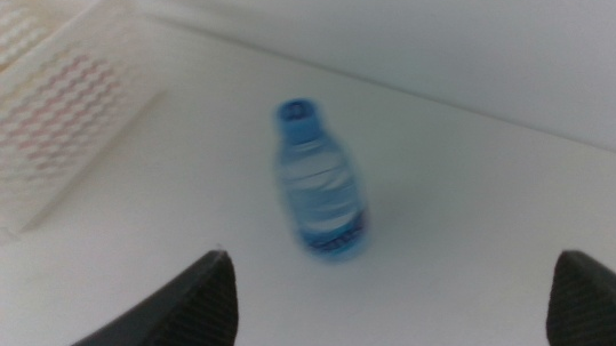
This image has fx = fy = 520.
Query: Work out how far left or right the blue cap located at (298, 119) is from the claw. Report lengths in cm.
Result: 5.1 cm left
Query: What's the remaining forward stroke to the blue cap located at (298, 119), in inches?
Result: 9.0 in
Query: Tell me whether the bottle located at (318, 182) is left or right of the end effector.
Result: left
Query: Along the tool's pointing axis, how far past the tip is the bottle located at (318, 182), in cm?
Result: 24.1 cm
